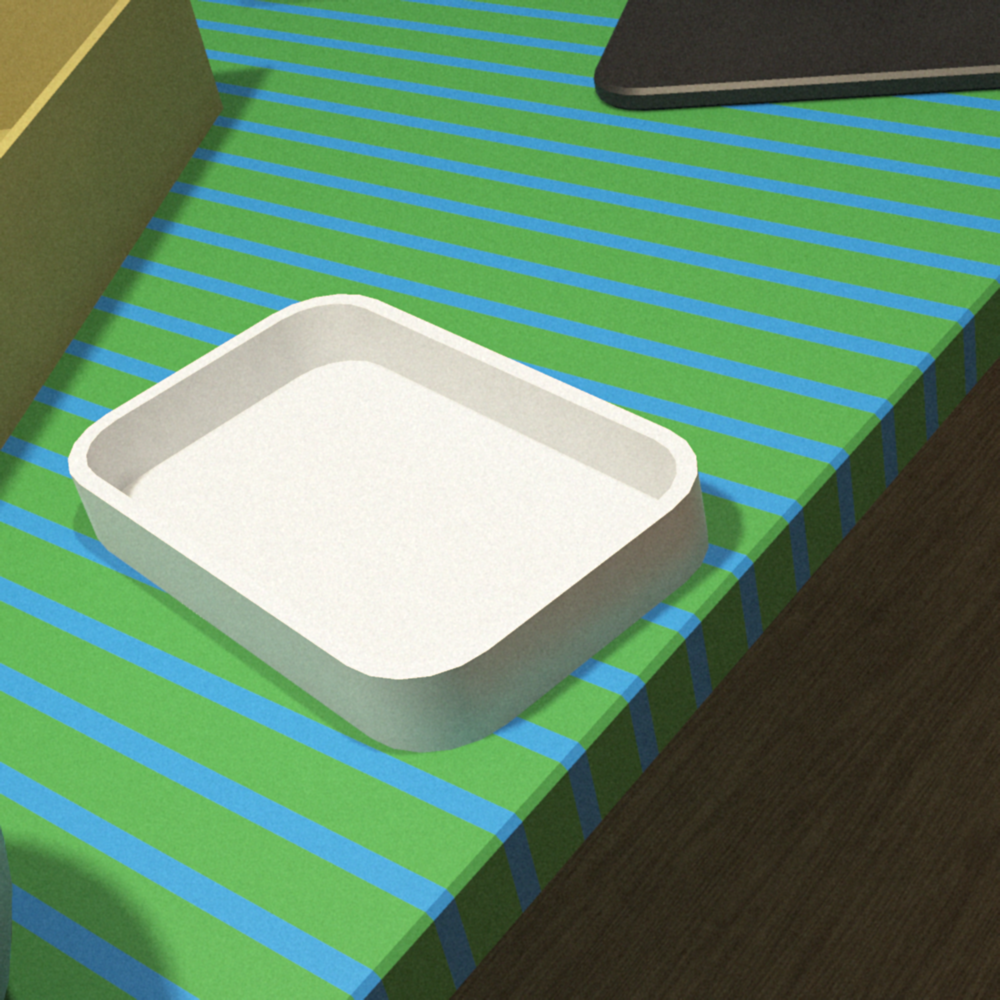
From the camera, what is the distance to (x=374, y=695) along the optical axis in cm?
44.6

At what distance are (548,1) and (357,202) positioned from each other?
0.611 ft

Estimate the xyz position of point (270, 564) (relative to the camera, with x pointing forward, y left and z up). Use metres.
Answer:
(0.523, 0.067, -0.019)

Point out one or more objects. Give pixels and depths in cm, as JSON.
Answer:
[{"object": "tray", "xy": [395, 514], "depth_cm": 53.1}]

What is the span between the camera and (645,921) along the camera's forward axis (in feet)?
3.95

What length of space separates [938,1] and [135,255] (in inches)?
13.36

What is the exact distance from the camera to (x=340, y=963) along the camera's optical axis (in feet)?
1.33

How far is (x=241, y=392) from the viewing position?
0.59 meters

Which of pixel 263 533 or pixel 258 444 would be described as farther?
pixel 258 444

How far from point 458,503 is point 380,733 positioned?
95 mm

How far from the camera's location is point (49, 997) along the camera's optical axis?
41.3cm

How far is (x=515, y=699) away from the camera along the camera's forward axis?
454mm

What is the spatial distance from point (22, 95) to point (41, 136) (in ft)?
0.60

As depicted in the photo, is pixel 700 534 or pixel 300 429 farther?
pixel 300 429

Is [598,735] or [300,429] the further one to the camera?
[300,429]

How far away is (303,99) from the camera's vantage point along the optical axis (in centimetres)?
79.2

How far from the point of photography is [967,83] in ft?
2.21

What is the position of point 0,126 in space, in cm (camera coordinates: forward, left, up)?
(82.2, 23.0, 17.2)
